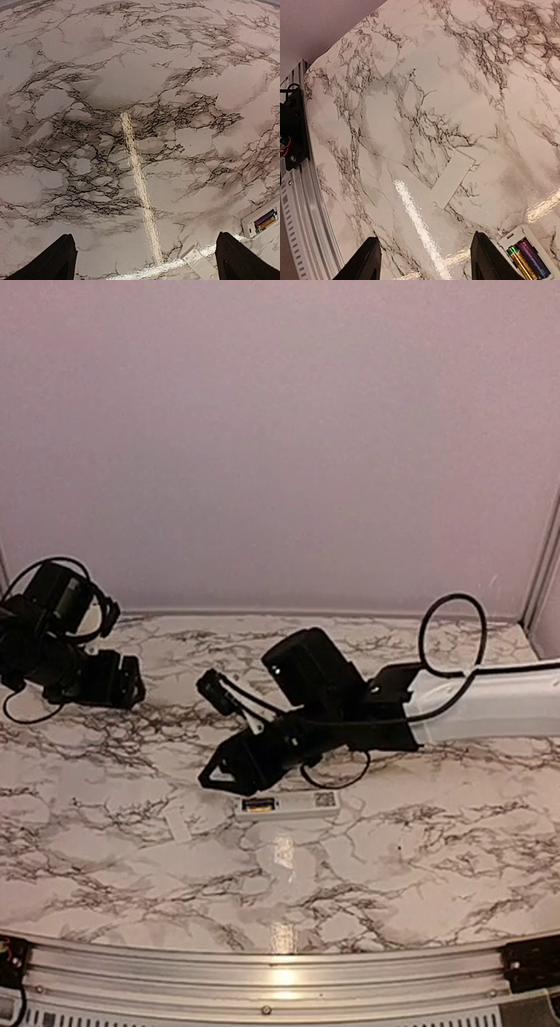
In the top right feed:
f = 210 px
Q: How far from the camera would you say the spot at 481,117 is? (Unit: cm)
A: 23.4 cm
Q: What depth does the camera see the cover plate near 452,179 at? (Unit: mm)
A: 227 mm
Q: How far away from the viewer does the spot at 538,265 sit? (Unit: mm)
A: 145 mm
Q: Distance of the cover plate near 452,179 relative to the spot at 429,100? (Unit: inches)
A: 4.2 in
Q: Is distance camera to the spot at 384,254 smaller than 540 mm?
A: yes
